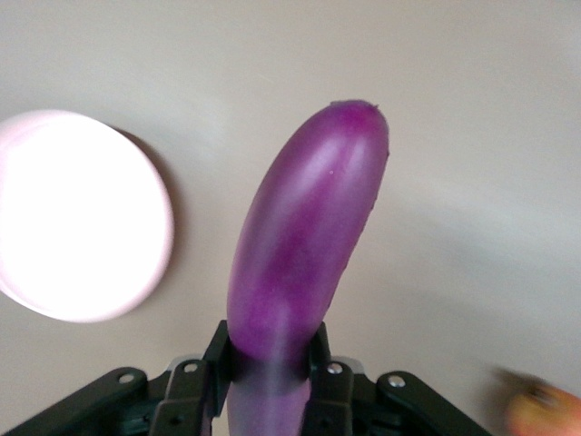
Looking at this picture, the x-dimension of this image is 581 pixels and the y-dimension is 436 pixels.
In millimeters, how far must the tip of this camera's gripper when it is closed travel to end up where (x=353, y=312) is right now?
209

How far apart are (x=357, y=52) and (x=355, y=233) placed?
0.280 metres

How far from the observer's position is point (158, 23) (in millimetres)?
331

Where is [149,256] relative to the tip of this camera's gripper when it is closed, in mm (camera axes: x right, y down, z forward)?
(-130, -28, 177)

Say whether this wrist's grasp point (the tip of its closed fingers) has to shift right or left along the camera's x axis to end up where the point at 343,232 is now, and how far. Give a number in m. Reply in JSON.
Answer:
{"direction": "right", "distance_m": 0.024}

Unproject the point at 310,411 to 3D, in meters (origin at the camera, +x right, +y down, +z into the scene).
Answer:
(0.004, 0.048, 0.090)

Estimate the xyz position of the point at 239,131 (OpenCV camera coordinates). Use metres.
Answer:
(-0.052, -0.088, 0.341)

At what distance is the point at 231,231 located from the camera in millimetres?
353

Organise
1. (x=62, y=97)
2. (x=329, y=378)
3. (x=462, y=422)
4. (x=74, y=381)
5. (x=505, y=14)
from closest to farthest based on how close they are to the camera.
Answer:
(x=462, y=422)
(x=329, y=378)
(x=505, y=14)
(x=62, y=97)
(x=74, y=381)

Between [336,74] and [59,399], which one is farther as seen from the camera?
[59,399]

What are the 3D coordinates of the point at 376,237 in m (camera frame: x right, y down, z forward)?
(0.082, 0.015, 0.348)

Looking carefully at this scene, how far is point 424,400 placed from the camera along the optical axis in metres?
0.100

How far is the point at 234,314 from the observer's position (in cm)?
12.0

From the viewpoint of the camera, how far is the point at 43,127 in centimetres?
33.0

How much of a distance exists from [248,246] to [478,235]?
30.7 centimetres

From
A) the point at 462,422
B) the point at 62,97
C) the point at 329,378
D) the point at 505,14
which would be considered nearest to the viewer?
the point at 462,422

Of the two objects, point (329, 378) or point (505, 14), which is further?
point (505, 14)

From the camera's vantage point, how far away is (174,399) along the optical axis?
0.311 feet

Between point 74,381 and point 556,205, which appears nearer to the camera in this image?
point 556,205

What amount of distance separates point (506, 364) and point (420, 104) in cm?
27.7

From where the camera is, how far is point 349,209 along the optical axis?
3.75 inches

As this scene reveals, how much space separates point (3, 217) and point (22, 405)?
20.9 cm

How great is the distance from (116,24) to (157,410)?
1.194ft

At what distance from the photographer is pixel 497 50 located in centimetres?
32.2

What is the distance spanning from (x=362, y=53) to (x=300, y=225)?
0.288 m

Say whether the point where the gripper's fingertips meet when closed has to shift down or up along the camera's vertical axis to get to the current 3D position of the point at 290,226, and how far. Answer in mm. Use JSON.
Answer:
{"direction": "up", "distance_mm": 61}

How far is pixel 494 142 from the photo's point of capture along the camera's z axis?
0.333 m
